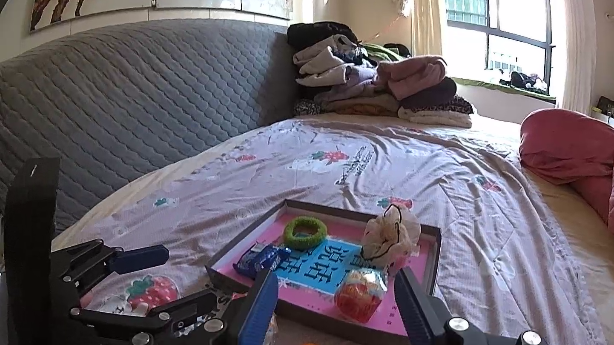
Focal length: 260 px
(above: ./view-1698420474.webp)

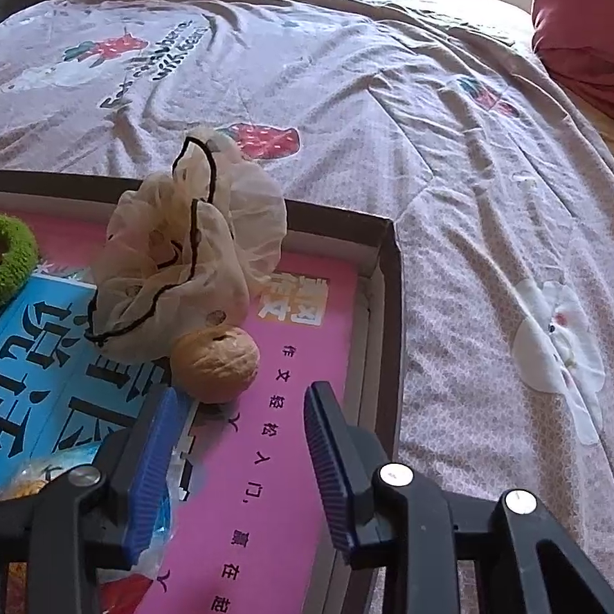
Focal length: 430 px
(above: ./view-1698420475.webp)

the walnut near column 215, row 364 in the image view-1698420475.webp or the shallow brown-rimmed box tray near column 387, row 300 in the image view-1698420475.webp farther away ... The shallow brown-rimmed box tray.
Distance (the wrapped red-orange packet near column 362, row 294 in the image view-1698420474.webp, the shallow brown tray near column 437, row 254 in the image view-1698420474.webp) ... 6.2 inches.
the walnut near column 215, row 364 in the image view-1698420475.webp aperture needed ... 1.4 inches.
